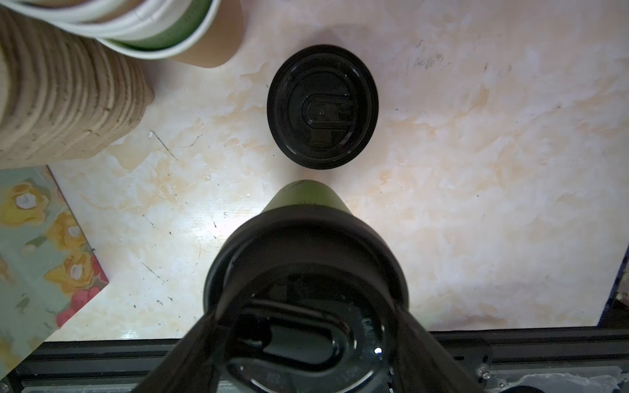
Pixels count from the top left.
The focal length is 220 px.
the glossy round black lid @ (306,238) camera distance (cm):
8
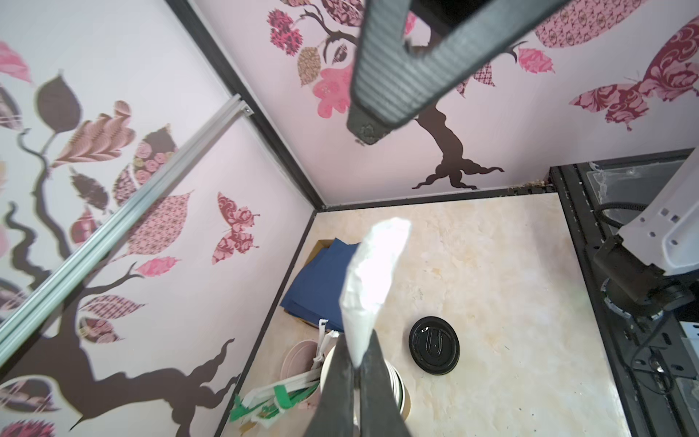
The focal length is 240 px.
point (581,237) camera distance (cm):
50
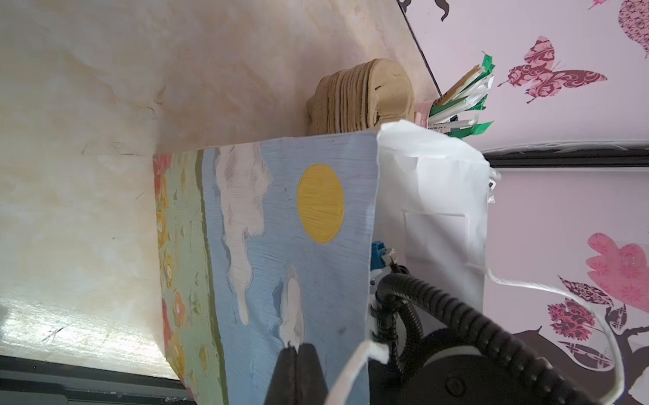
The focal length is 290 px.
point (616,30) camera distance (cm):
60
